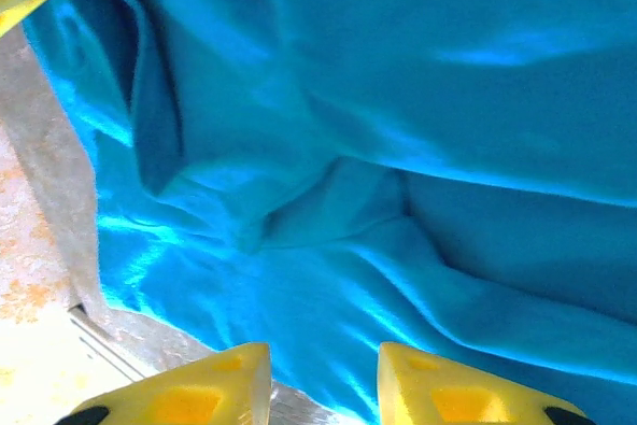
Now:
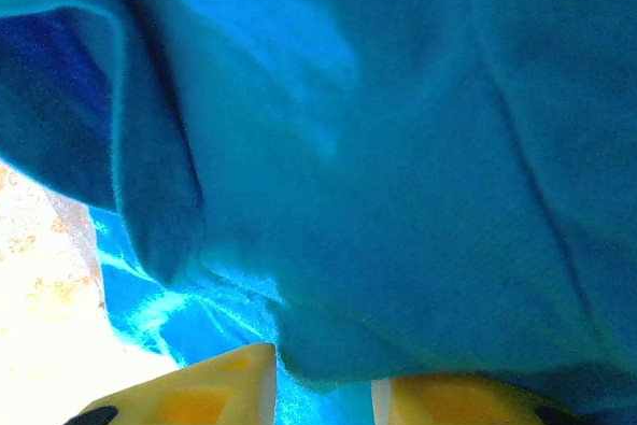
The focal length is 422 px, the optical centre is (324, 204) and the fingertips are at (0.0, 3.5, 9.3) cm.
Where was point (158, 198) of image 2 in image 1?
[156, 146]
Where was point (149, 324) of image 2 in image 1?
[131, 280]
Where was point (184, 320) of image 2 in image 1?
[161, 271]
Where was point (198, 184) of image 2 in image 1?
[181, 139]
